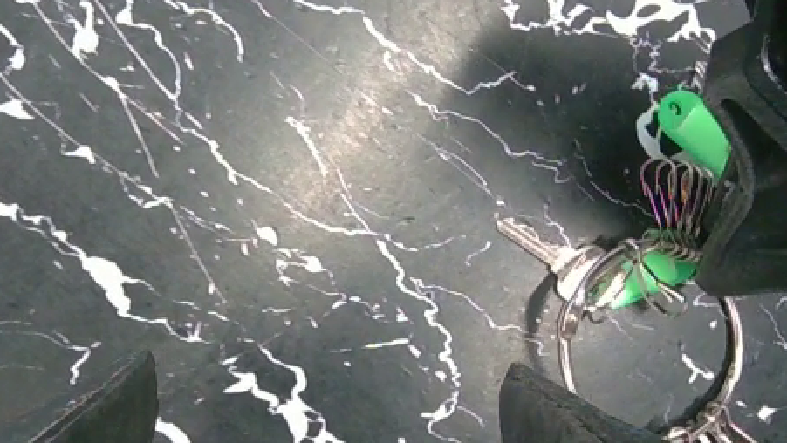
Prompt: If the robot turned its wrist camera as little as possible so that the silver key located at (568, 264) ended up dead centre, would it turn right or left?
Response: Right.

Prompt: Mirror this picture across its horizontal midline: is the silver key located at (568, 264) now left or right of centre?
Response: Right.

